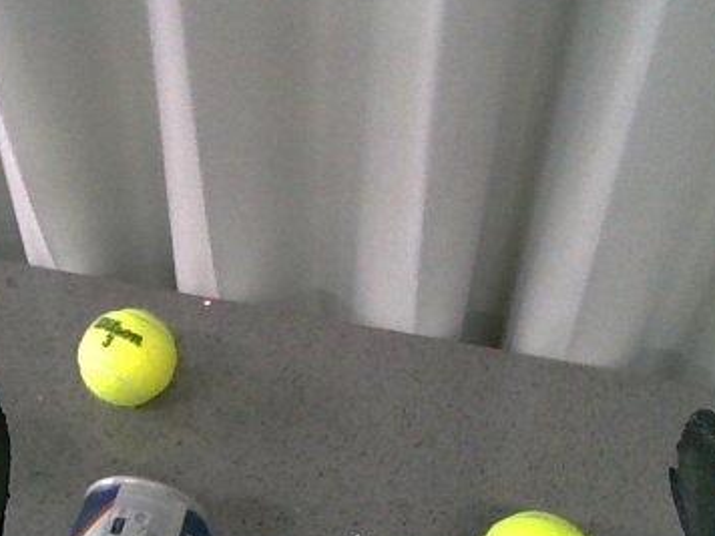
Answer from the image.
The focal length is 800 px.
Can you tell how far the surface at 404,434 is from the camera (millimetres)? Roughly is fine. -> about 561 millimeters
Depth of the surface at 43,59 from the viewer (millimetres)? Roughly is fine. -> about 554 millimeters
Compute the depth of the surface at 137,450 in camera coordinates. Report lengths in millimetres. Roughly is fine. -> about 538 millimeters
